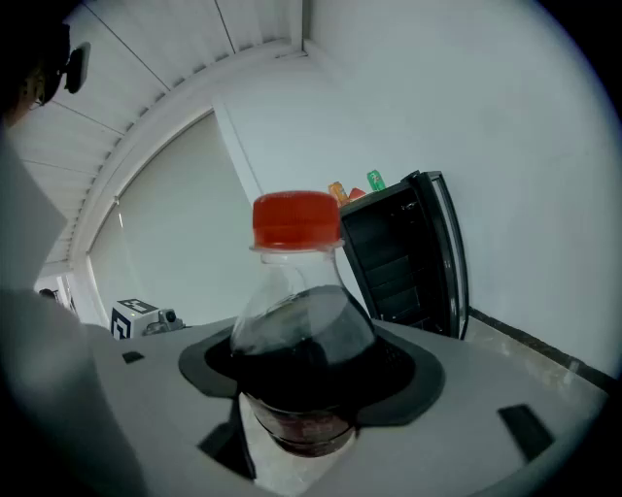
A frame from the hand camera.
the spot at (327, 185) depth estimate (cm)	84.2
the spot at (443, 271) distance from the spot at (385, 231) (cm)	37.0
extra depth of the spot at (385, 231) over the spot at (265, 208) (cm)	71.2
the spot at (443, 271) depth (from camera) (cm)	49.3
sensor-to-spot at (263, 353) distance (cm)	6.9
the spot at (240, 117) z distance from camera (cm)	84.4
distance from camera to the spot at (180, 235) (cm)	91.5
